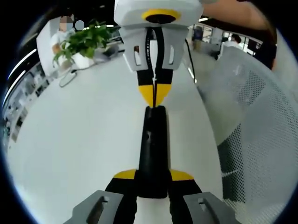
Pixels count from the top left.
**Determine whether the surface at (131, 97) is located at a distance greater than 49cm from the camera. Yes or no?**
no

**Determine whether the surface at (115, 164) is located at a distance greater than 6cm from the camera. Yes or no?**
yes

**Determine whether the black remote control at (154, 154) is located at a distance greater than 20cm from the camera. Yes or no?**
no

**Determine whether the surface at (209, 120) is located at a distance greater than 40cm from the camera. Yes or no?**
no

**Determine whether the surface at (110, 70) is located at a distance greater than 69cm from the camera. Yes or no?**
no

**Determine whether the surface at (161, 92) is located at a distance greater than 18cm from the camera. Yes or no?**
no

